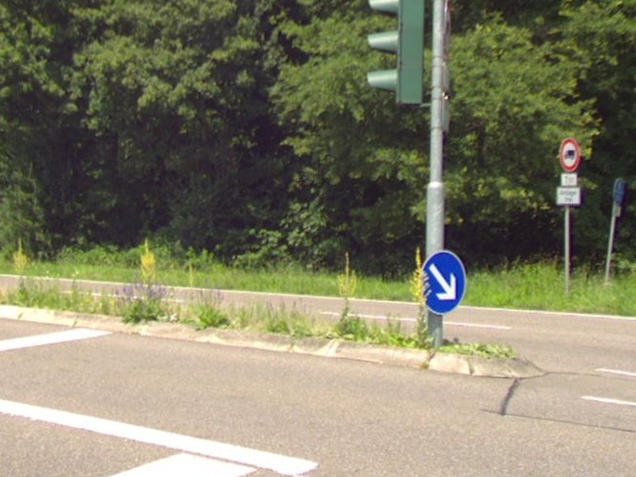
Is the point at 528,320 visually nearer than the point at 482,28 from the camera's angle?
Yes

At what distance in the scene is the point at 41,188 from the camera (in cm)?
3232

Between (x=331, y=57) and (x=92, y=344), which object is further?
(x=331, y=57)

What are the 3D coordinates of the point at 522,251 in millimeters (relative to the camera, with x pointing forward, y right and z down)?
(31217, 6017, 358)

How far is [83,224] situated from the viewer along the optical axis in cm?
3423

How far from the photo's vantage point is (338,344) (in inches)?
372

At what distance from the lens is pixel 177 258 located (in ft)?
98.9

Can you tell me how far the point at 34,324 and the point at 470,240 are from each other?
2006 cm

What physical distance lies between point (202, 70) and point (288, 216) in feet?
17.1

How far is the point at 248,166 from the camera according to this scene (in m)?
31.3

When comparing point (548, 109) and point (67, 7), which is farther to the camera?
point (67, 7)

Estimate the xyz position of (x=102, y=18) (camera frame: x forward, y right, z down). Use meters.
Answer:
(30.37, -6.93, -6.90)

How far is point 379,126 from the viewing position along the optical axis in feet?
84.2

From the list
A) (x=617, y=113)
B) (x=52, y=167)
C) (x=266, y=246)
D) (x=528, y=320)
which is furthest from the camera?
(x=52, y=167)

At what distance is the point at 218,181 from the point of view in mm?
30205

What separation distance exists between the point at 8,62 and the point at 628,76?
17.9m

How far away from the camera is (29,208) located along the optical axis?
3239cm

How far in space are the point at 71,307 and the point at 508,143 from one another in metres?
18.2

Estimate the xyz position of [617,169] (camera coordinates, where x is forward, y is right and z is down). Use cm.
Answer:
(2823, 791, -188)

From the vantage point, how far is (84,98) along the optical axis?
1192 inches

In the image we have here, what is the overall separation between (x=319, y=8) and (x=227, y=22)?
3545mm

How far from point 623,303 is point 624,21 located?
9.49 meters

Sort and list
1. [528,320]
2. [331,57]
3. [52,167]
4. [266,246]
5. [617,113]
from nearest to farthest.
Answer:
[528,320] → [331,57] → [617,113] → [266,246] → [52,167]
